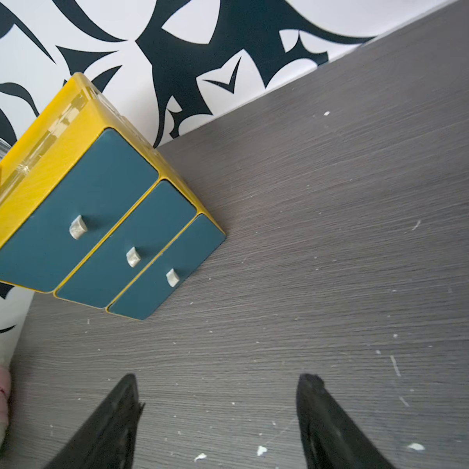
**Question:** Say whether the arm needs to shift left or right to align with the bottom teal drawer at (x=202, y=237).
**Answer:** Left

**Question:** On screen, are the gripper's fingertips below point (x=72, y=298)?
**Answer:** Yes

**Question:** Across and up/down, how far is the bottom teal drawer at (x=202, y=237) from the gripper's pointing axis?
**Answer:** Left by 34 millimetres / down by 80 millimetres

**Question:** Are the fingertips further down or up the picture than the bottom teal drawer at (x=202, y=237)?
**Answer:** Down

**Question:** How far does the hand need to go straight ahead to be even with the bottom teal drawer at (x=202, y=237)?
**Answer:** ~271 millimetres

